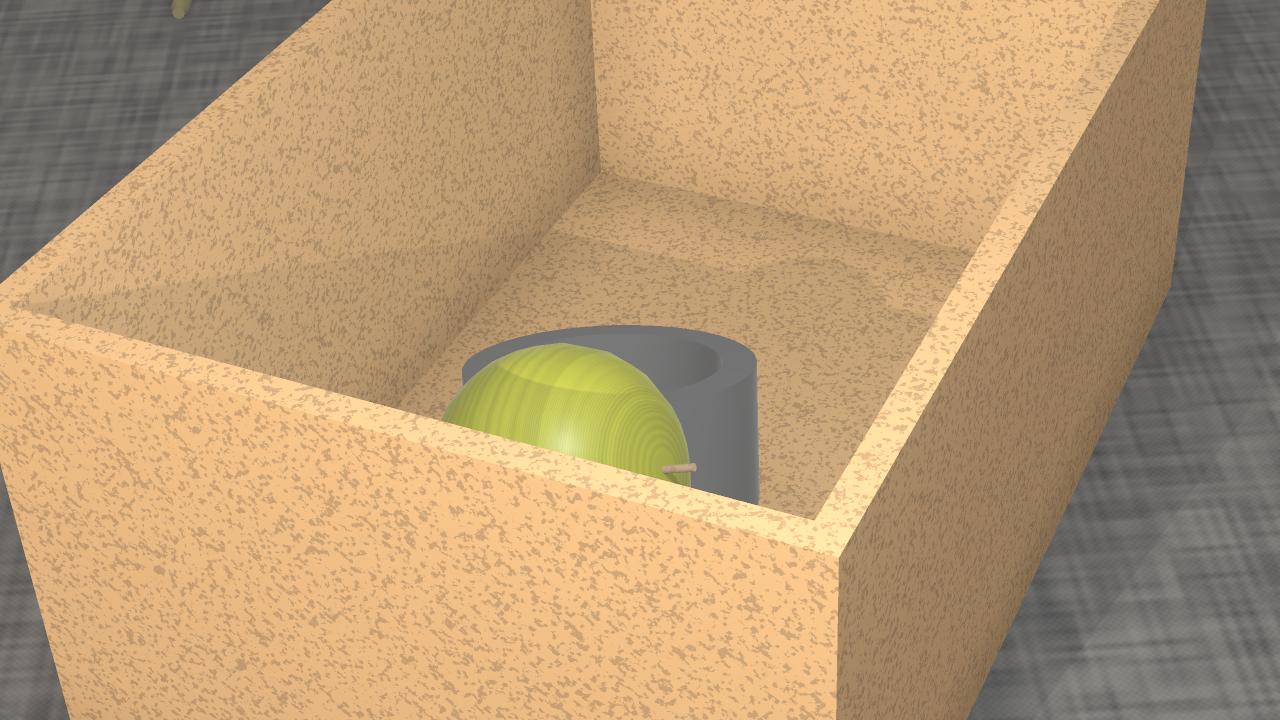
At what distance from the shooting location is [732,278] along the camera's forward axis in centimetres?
91.5

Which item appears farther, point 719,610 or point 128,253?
point 128,253

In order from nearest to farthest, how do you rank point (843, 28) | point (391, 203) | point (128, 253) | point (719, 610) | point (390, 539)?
1. point (719, 610)
2. point (390, 539)
3. point (128, 253)
4. point (391, 203)
5. point (843, 28)

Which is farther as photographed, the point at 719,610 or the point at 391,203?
the point at 391,203

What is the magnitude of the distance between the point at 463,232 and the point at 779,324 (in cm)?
13.0

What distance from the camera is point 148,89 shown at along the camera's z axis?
1065mm

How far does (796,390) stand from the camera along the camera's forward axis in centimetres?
85.4

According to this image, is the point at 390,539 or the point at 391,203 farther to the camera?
the point at 391,203

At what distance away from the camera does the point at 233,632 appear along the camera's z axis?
65.3cm

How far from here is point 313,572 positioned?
2.036 feet

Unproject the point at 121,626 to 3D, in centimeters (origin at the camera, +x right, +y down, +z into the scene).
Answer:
(-15.6, 8.0, 67.6)

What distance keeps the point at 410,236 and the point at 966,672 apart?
27.1 cm

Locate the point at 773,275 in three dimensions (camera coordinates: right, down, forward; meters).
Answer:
(0.054, -0.034, 0.916)

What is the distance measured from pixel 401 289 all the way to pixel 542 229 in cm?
11.8

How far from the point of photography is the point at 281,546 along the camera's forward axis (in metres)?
0.62

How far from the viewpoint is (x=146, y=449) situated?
2.038 feet

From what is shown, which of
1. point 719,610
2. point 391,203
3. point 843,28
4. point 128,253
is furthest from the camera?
point 843,28

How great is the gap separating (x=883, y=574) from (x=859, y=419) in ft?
0.88

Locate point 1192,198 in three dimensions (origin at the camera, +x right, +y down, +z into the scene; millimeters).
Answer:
(235, -69, 954)

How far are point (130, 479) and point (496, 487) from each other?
125 mm

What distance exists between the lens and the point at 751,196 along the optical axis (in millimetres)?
957

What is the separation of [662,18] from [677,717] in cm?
40.9

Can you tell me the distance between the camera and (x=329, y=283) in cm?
78.8
